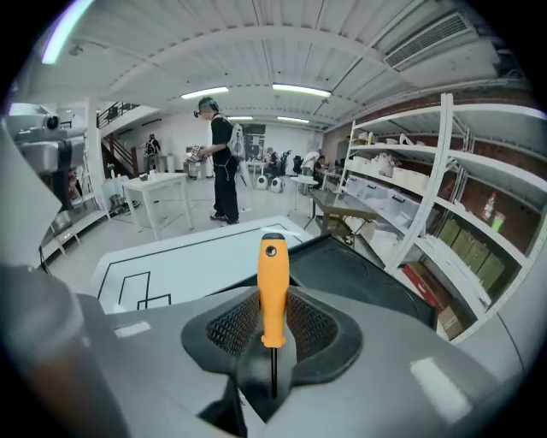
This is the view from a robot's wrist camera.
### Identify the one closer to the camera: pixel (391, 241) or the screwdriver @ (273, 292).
the screwdriver @ (273, 292)

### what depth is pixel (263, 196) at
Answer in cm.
roughly 329.7 centimeters

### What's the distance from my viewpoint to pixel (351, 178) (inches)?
roughly 79.4 inches

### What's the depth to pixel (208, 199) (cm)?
roughly 276.9 centimeters

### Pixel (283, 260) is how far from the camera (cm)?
roughly 9.6 centimeters

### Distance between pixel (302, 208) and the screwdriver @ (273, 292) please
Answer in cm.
roughly 283.1 centimeters

